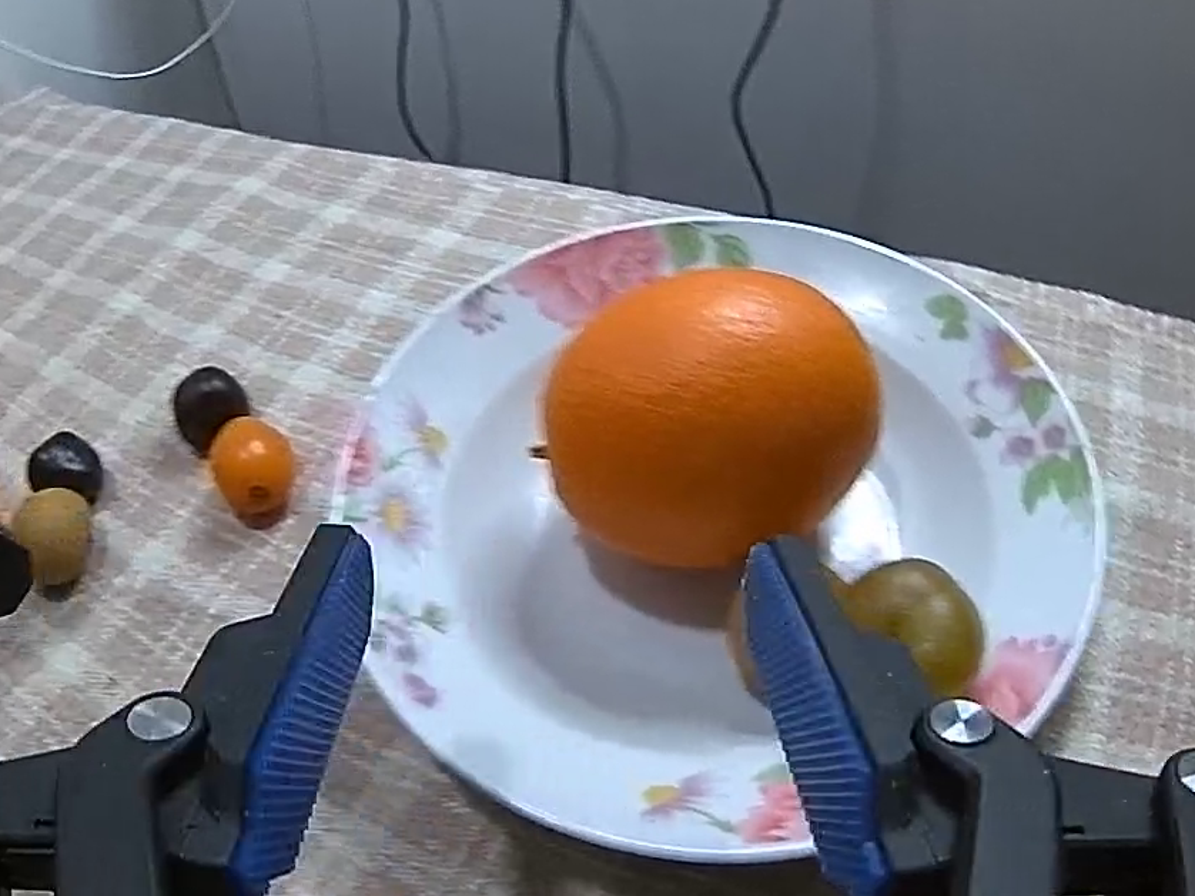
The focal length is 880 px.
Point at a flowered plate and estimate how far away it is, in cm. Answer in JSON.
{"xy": [556, 672], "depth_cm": 18.2}
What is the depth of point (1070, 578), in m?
0.158
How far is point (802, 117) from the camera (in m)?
0.462
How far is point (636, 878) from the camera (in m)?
0.153
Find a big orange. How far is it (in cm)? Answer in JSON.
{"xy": [715, 401], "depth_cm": 16.6}
